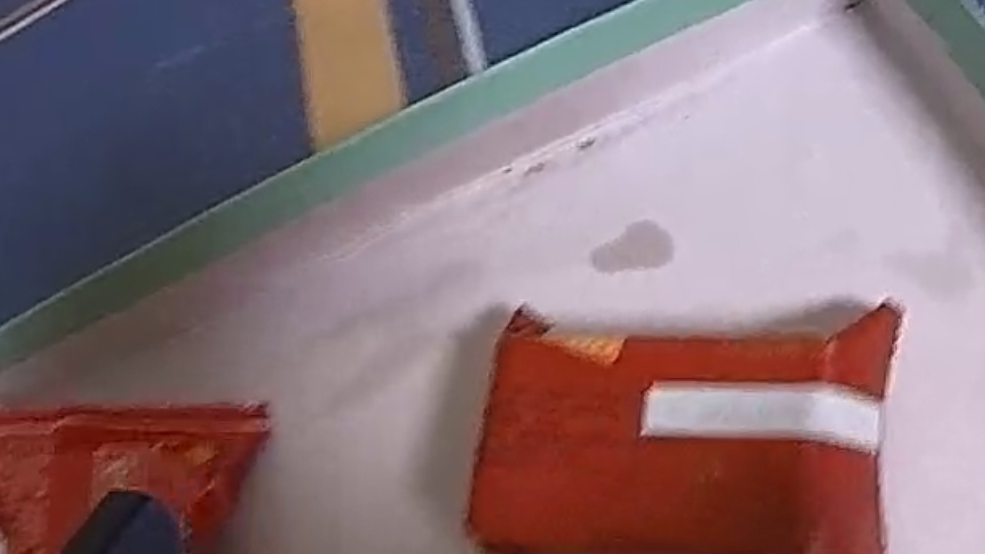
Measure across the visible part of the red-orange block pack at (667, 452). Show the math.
True size ≈ 7.1 cm
Endpoints: (476, 443), (879, 464)
Size in the image = √((879 − 476)² + (464 − 443)²) = 404 px
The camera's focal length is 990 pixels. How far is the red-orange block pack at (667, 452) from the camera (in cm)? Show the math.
Depth = focal length × true size / size in the image = 990 × 7.1 / 404 = 17.4 cm
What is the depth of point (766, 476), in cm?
15.9
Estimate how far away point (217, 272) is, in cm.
21.9
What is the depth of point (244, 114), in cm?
25.5
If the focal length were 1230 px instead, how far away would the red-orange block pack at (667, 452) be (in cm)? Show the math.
Depth = focal length × true size / size in the image = 1230 × 7.1 / 404 = 21.6 cm
